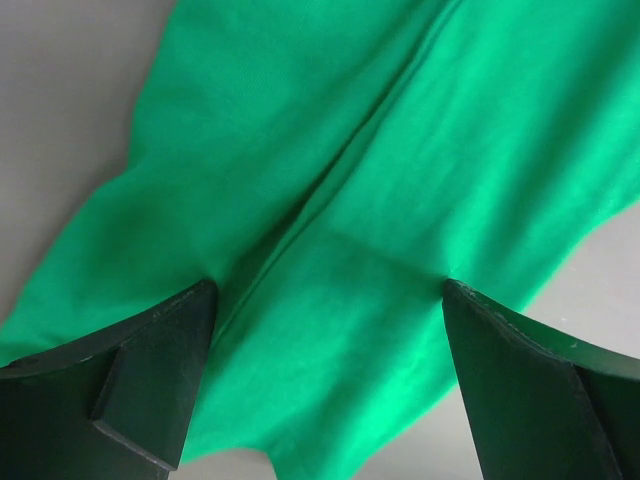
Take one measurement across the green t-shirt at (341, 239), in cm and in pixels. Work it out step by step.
Real span ≈ 17.4 cm
Opposite edges: (58, 239), (579, 239)
Apparent span = 579 - 58 = 521 px
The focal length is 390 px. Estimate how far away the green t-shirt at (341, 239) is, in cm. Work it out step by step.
Distance from the camera = focal length * real span / apparent span = 390 * 17.4 / 521 = 13.0 cm
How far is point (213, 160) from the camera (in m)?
0.12
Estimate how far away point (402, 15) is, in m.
0.11
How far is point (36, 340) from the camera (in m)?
0.14
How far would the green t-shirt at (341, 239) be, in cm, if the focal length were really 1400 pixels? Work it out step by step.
Distance from the camera = focal length * real span / apparent span = 1400 * 17.4 / 521 = 46.8 cm
